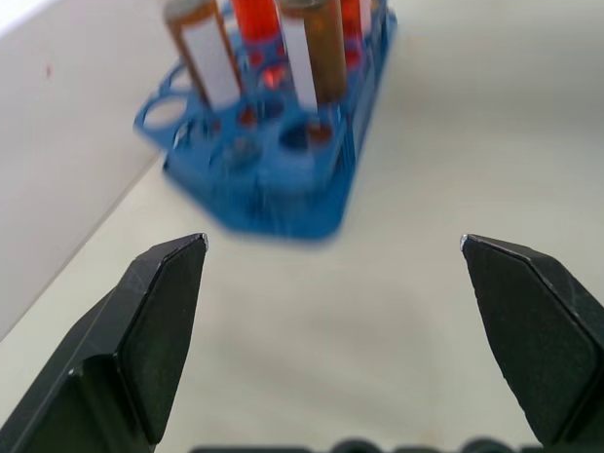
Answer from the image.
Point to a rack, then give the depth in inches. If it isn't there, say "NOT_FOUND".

(274, 178), 7.3 inches

